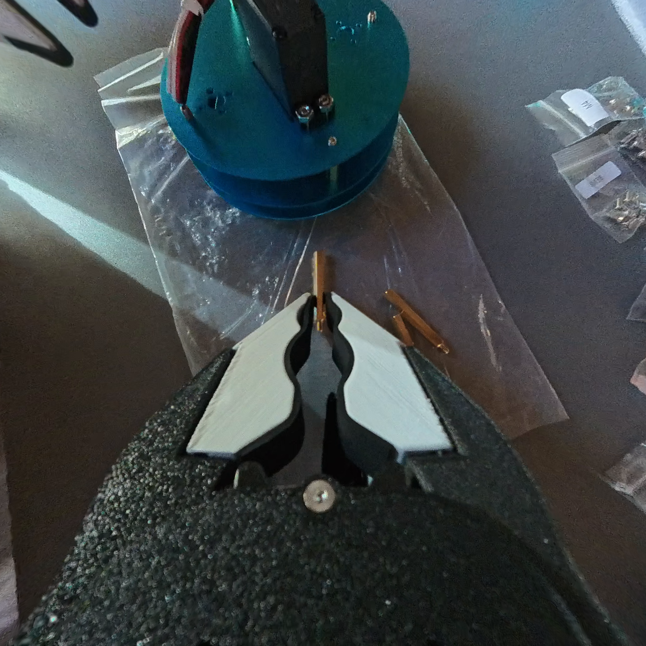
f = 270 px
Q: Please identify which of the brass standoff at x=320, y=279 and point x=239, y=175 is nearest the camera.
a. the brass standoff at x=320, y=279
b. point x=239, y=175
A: b.
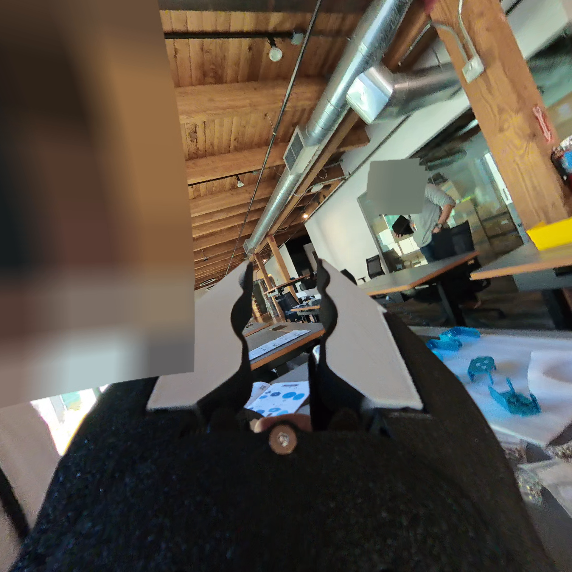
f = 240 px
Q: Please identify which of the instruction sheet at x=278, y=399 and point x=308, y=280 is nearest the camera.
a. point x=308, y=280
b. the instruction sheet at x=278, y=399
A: b.
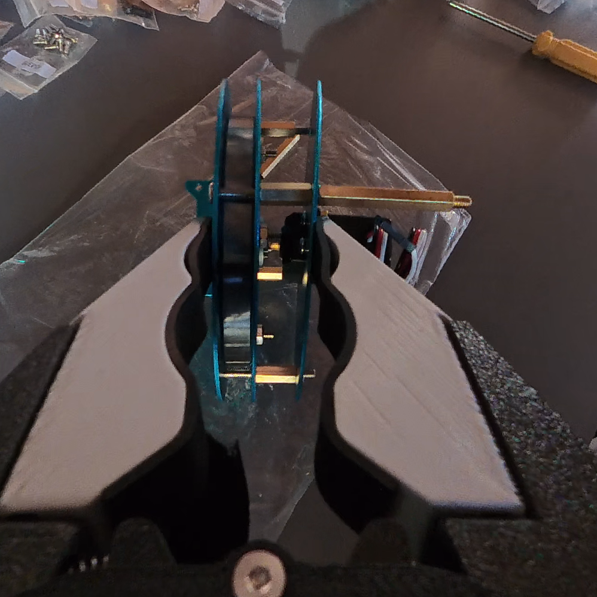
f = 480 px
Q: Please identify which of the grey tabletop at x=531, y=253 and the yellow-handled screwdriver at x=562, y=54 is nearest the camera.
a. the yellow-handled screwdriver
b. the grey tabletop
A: b.
